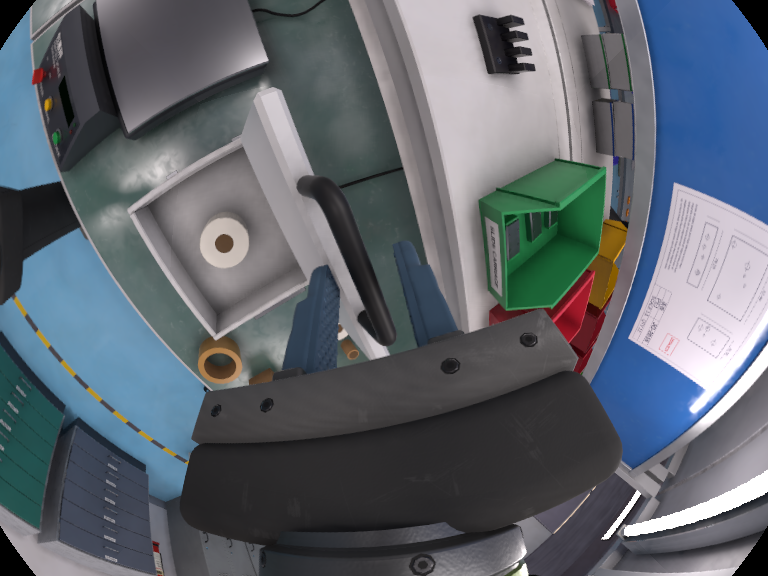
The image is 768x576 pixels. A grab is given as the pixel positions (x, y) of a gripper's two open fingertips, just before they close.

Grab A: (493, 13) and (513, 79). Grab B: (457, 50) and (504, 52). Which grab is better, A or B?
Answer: A

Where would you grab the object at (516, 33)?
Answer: [[484, 10], [516, 78]]

